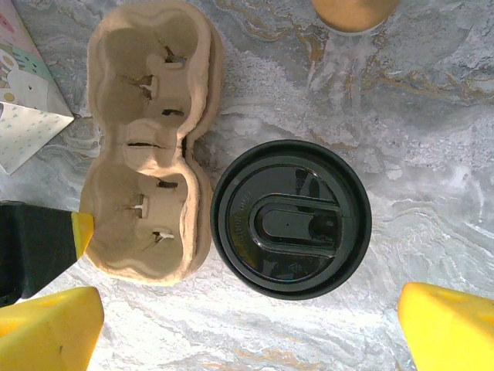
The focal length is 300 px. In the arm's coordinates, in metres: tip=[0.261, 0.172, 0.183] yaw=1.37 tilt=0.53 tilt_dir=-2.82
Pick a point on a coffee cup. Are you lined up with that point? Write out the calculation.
Coffee cup: at (291, 219)
Where the gripper would land: (284, 256)
Gap right in the image ≈ 0.003 m
Gap up in the image ≈ 0.019 m
Image right, in the arm's axes = (cos(yaw), sin(yaw)) = (cos(1.37), sin(1.37)) = (0.199, 0.980)
Image up, in the arm's axes = (-sin(yaw), cos(yaw)) = (-0.980, 0.199)
Move = gap right × image right + gap up × image up = 0.003 × (0.199, 0.980) + 0.019 × (-0.980, 0.199) = (-0.018, 0.007) m
Target = tip + move = (0.261, 0.172) + (-0.018, 0.007) = (0.243, 0.179) m
Distance to move = √((-0.018)² + 0.007²) = 0.019 m
Lined up (within 0.02 m)? 0.019 < 0.02, so yes
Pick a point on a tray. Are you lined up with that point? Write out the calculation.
Tray: at (147, 139)
Where the gripper would land: (284, 256)
Gap right in the image ≈ -0.108 m
Gap up in the image ≈ 0.073 m
Image right, in the arm's axes = (cos(yaw), sin(yaw)) = (cos(1.37), sin(1.37)) = (0.199, 0.980)
Image up, in the arm's axes = (-sin(yaw), cos(yaw)) = (-0.980, 0.199)
Move = gap right × image right + gap up × image up = -0.108 × (0.199, 0.980) + 0.073 × (-0.980, 0.199) = (-0.093, -0.091) m
Target = tip + move = (0.261, 0.172) + (-0.093, -0.091) = (0.168, 0.081) m
Distance to move = √((-0.093)² + (-0.091)²) = 0.130 m
Lined up (within 0.02 m)? 0.130 ≥ 0.02, so no
